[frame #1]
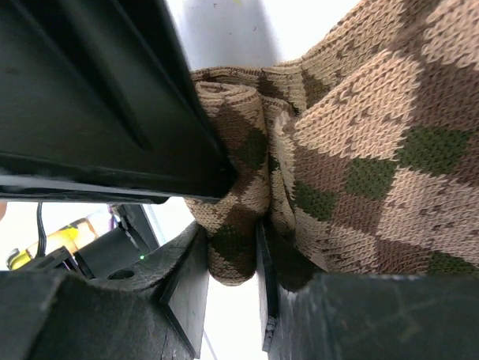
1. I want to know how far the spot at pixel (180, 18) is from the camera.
130 mm from the camera.
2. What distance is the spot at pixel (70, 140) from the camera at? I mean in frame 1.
66 mm or so.
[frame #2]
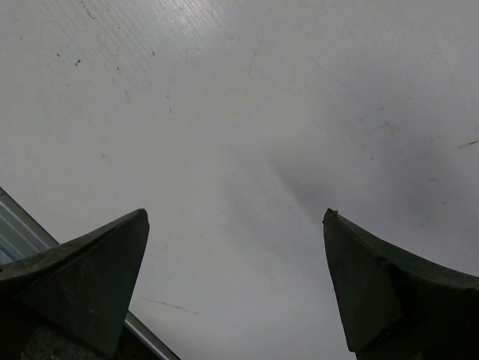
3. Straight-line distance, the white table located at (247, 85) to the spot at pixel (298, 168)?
It comes to 68 mm.
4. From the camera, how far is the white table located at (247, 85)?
Its depth is about 205 mm.
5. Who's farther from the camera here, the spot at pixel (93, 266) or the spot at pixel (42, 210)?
Looks like the spot at pixel (42, 210).
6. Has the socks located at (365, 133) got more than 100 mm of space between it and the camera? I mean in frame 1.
No.
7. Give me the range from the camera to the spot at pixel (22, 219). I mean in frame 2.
Maybe 336 mm.
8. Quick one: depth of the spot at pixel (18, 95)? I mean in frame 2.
258 mm, roughly.
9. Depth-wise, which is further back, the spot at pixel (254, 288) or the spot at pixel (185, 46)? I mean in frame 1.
I think the spot at pixel (254, 288).
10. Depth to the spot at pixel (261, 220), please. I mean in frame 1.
The depth is 124 mm.
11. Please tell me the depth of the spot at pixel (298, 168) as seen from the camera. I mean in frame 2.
The depth is 224 mm.
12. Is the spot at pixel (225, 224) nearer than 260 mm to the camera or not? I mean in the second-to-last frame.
Yes.
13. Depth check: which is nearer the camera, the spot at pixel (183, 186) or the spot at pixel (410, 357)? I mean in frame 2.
Pretty sure it's the spot at pixel (410, 357).
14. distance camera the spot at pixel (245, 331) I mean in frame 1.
Maybe 266 mm.
